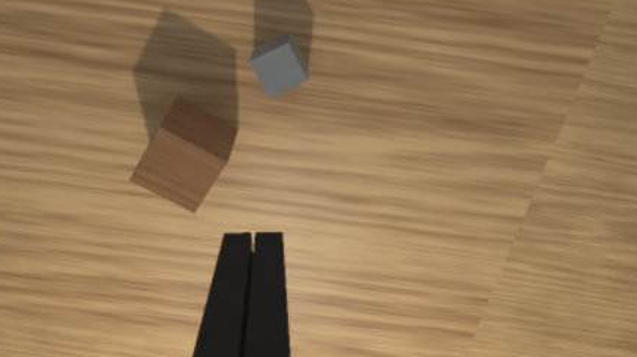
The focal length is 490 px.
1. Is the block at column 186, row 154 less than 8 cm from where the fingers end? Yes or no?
no
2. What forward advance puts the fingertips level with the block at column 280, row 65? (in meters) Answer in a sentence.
Moving straight along its axis, the tool tip reaches the level of the block at column 280, row 65 after 0.157 m.
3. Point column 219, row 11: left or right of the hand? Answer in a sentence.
In this image, point column 219, row 11 sits on the gripper's left.
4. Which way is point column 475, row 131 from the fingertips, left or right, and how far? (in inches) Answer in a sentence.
The lateral shift required before the jaws line up with point column 475, row 131 is 5.0 in right.
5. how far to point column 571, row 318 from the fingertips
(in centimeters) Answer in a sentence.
From the fingertips, the distance to point column 571, row 318 comes to 35.2 cm.
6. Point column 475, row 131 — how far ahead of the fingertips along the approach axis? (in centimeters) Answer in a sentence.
The axial distance from the jaws to point column 475, row 131 is 17.5 cm.
